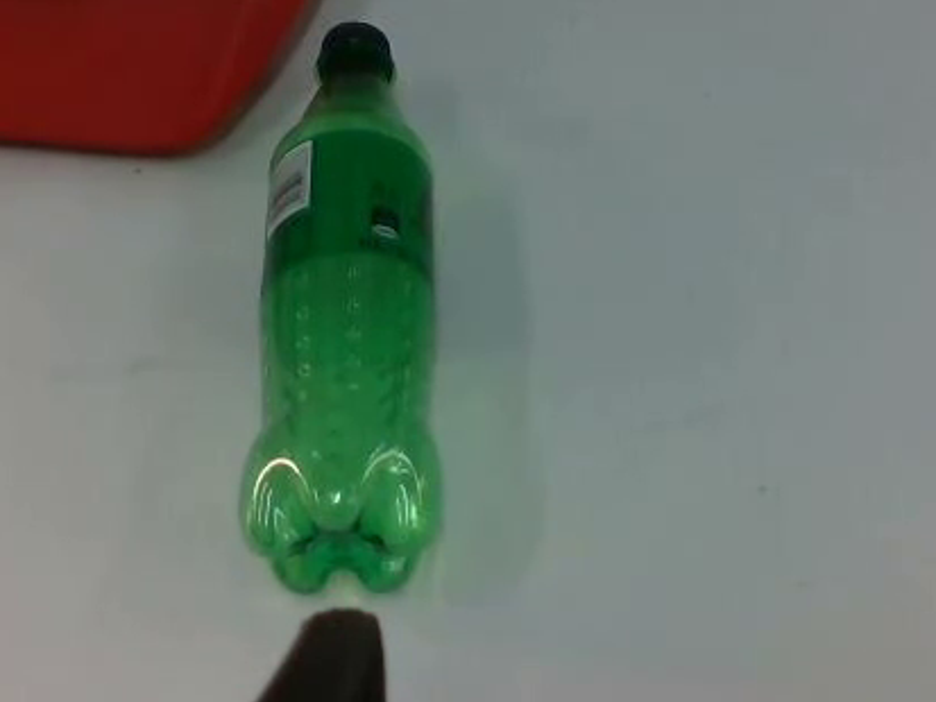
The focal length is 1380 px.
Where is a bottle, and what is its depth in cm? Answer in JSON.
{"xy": [341, 488], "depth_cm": 40.7}
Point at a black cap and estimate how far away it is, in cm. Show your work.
Pixel: (354, 48)
Edge pixels: (320, 52), (390, 52)
Size in pixels = 390 - 320 = 70 px
Physical size: about 2.8 cm
Depth = focal length * physical size / size in pixels = 1380 * 2.8 / 70 = 55.2 cm
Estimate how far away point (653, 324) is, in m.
0.508
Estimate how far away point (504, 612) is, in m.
0.434
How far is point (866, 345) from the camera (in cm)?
50.0
